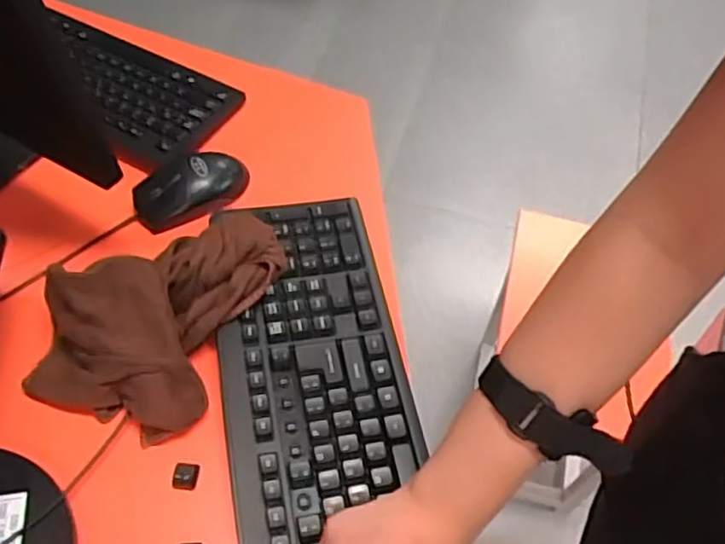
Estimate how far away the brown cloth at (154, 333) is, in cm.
52.6
